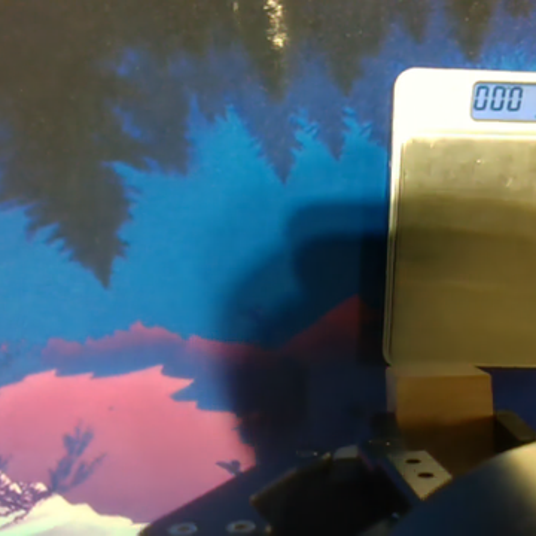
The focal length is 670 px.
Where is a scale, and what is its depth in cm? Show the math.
Position in the image: (520, 142)
Edge pixels: (510, 367), (522, 74)
Size in pixels = √((522 - 510)² + (367 - 74)²) = 293 px
True size ≈ 12.6 cm
Distance from the camera = focal length · true size / size in pixels = 670 · 12.6 / 293 = 28.8 cm
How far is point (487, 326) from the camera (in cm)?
29.6
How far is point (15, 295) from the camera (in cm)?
28.9
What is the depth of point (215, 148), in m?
0.281
